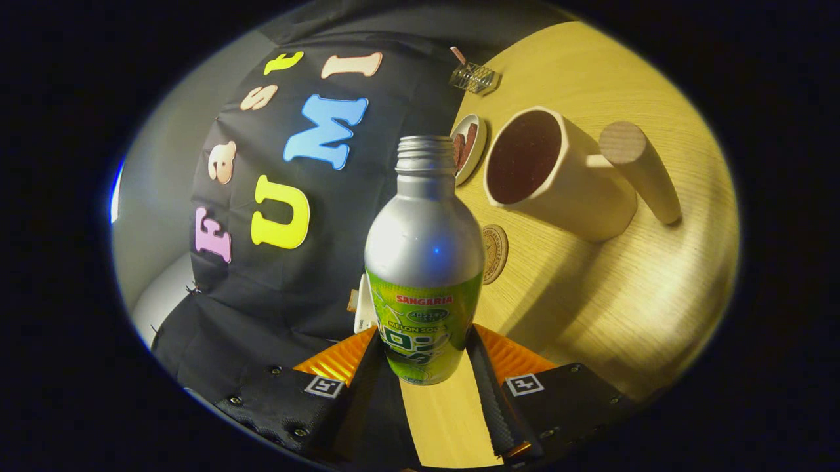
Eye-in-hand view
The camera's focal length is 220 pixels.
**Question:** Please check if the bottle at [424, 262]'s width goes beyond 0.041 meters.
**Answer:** yes

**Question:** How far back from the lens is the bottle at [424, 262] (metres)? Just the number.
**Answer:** 0.08

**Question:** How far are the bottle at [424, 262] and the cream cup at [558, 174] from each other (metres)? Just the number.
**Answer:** 0.08

